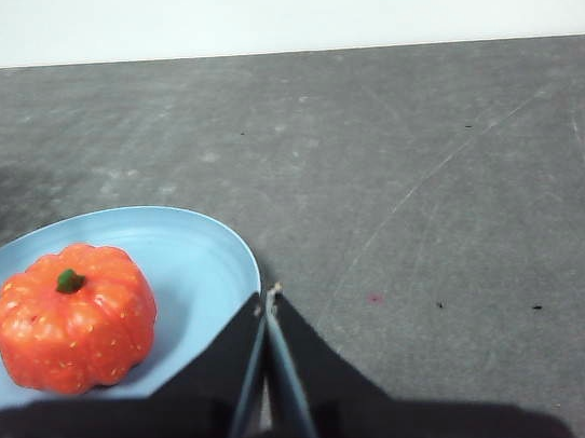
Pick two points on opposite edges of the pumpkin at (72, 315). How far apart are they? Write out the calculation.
Physical size ≈ 7.6 cm
Endpoints: (48, 254), (100, 385)
Size in pixels = √((100 - 48)² + (385 - 254)²) = 141 px
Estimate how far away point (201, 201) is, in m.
0.409
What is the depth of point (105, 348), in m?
0.234
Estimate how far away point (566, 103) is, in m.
0.491
